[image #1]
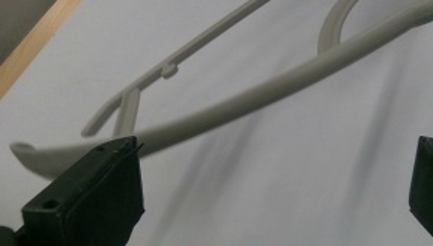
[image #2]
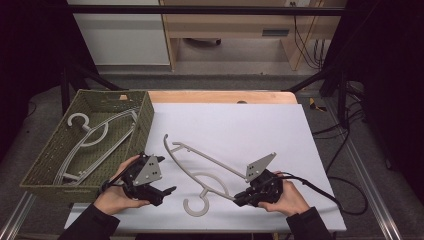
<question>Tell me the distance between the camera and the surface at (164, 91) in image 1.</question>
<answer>The depth at the surface at (164, 91) in image 1 is 310 mm.</answer>
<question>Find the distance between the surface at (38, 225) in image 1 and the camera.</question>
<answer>The surface at (38, 225) in image 1 sits 65 mm from the camera.</answer>
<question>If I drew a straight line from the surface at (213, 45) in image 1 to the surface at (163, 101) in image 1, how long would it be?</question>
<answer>Measured point to point, the surface at (213, 45) in image 1 and the surface at (163, 101) in image 1 are 73 mm apart.</answer>
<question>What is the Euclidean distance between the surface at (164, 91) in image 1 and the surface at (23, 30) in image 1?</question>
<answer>The actual distance between the surface at (164, 91) in image 1 and the surface at (23, 30) in image 1 is close to 1721 mm.</answer>
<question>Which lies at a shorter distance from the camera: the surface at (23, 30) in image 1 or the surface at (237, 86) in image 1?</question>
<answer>Looking at the surface at (23, 30) in image 1 and the surface at (237, 86) in image 1, the camera sits closer to the surface at (237, 86) in image 1.</answer>
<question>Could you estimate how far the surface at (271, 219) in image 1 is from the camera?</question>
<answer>Measured from the camera, the surface at (271, 219) in image 1 is 214 mm away.</answer>
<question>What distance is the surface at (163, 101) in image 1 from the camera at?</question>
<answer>The range from the camera to the surface at (163, 101) in image 1 is 303 mm.</answer>
